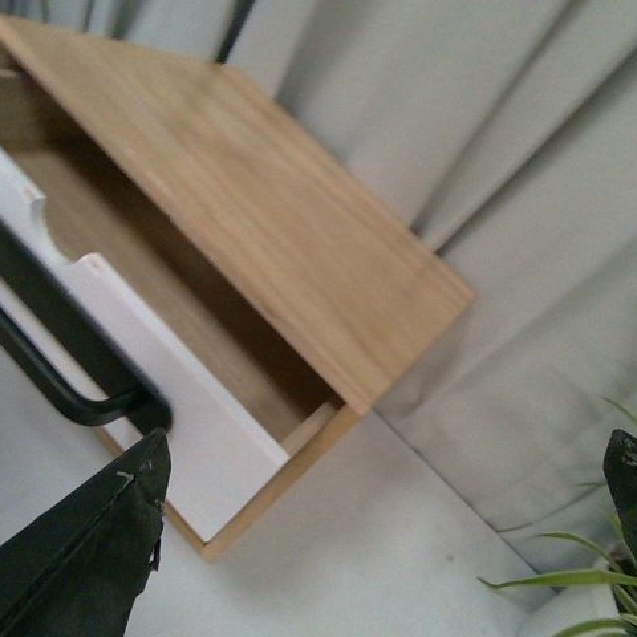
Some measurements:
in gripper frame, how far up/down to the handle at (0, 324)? Down 5.1 centimetres.
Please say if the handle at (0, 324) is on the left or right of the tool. left
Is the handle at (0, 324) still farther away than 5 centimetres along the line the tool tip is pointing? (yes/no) Yes.
